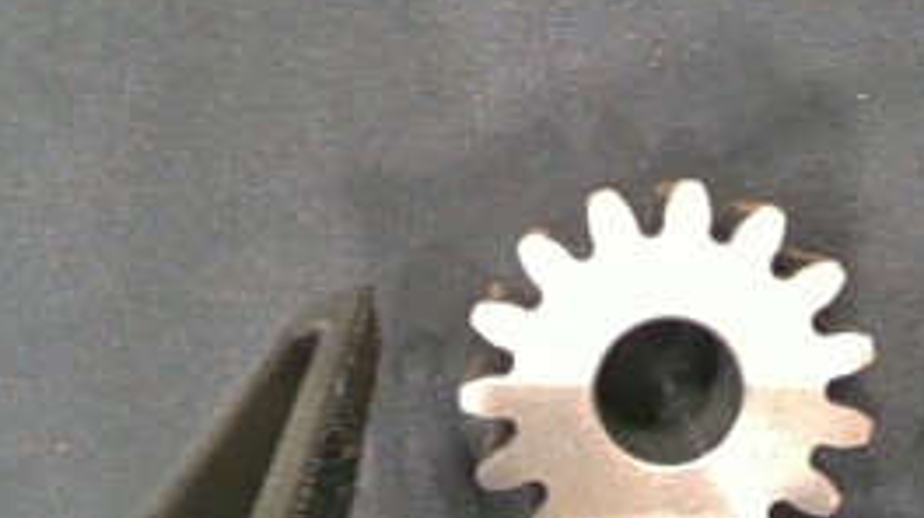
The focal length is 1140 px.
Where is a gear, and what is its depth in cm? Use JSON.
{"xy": [659, 407], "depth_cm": 13.3}
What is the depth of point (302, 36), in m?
0.132
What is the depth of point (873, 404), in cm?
14.0
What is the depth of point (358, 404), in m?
0.112
